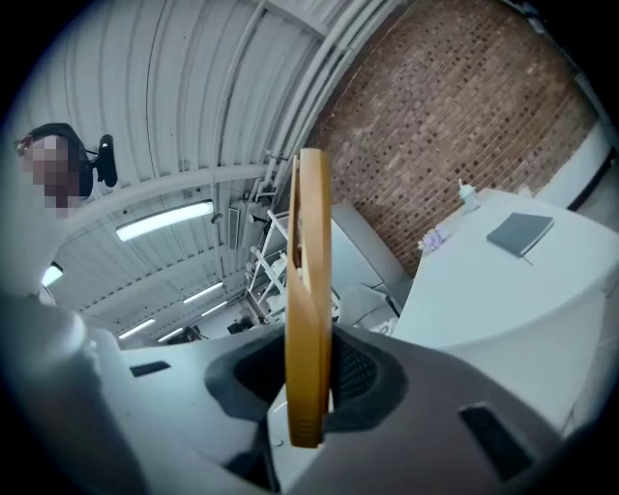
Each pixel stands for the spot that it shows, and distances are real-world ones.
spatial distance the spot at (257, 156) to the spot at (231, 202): 3.2 feet
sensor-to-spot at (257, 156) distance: 6.5 feet
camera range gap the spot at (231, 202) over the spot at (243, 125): 3.3 feet
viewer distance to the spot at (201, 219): 7.4 feet
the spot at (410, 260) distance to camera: 4.8 feet
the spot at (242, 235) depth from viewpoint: 9.7 feet
